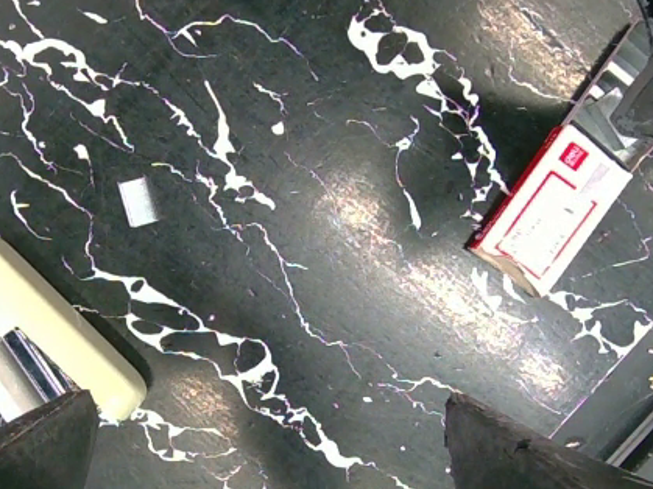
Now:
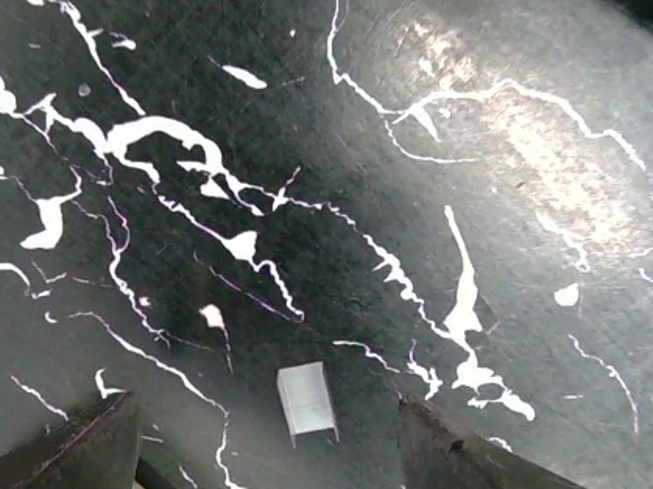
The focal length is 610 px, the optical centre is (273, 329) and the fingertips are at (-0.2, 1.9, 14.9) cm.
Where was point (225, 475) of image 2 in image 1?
[91, 262]
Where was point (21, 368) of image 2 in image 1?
out of view
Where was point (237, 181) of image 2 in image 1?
[93, 72]
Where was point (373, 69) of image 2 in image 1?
[159, 12]
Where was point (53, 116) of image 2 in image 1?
out of view
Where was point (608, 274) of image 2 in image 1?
[297, 115]
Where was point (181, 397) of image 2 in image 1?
[63, 207]
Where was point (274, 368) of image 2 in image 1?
[118, 182]
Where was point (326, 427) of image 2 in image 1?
[152, 222]
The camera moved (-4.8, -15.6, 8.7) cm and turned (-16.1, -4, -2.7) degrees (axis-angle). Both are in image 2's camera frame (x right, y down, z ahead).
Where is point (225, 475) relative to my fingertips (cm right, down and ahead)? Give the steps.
In image 1: (91, 262)
Lens distortion: small
Corrected for the turn = (91, 262) rotated by (16.1, 4, 2.7) degrees = (133, 73)
Disparity in y = 73 - 475 = -402 px
Pixels from centre = 73 - 329 = -256 px
Depth = (focal length · move down - pixels from centre · move ahead) / disparity = (610 · (-15.6) - (-256) · 8.7) / (-402) = (-9516 - (-2227.2)) / (-402) = -7288.8 / (-402) = 18.1 cm
Right of the camera = (x - centre x) · depth / focal length = (225 - 273) · 18.1 / 610 = -1.4 cm
Down from the camera = (y - centre y) · depth / focal length = (475 - 329) · 18.1 / 610 = 4.3 cm
From the fingertips = (right, down, depth) - fingertips = (-1.4, 4.3, 18.1) - (-0.2, 1.9, 14.9) = (-1.2, 2.4, 3.2) cm
Would the fingertips close on that exact spot? no
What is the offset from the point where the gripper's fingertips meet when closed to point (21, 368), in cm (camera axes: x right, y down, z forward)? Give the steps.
In image 1: out of view, so can't triangulate
Depth by eye ≈ 17.1 cm
Right of the camera = (x - centre x) · depth / focal length = (21 - 273) · 17.1 / 610 = -7.1 cm
Down from the camera = (y - centre y) · depth / focal length = (368 - 329) · 17.1 / 610 = 1.1 cm
From the fingertips = (right, down, depth) - fingertips = (-7.1, 1.1, 17.1) - (-0.2, 1.9, 14.9) = (-6.9, -0.8, 2.2) cm
Would the fingertips close on that exact spot? no
